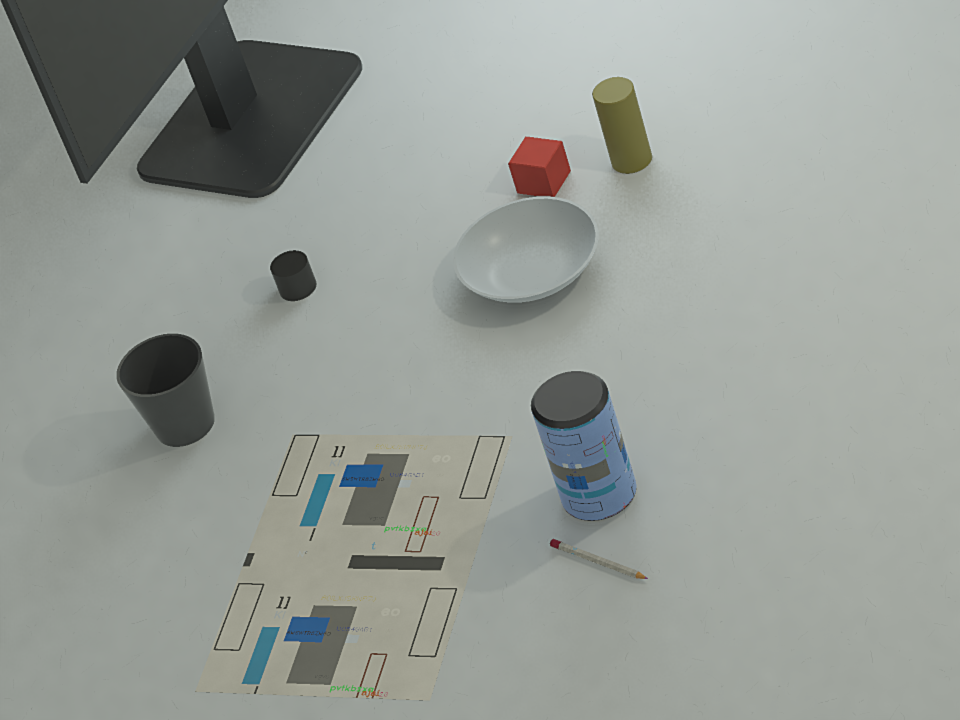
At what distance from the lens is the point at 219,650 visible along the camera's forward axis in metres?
2.570

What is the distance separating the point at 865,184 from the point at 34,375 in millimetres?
804

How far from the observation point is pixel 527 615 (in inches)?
98.95

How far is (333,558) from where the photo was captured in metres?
2.615

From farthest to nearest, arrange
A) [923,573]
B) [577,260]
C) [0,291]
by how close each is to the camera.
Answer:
[0,291], [577,260], [923,573]

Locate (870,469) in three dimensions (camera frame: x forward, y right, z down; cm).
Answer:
(253.7, 32.7, 9.2)

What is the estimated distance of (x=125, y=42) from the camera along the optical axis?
113.08 inches

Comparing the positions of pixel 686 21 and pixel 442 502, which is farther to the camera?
pixel 686 21

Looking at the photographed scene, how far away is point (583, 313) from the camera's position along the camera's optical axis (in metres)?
2.762

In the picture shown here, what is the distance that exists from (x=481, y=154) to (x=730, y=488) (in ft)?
1.798

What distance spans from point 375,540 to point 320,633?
0.107m

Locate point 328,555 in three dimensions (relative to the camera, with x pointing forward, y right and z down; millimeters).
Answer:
(2619, -131, 169)

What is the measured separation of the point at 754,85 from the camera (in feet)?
9.632

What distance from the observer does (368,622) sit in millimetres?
2551

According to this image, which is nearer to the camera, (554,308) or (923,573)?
(923,573)

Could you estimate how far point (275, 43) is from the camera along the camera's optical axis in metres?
3.159

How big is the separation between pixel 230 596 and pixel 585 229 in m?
0.493
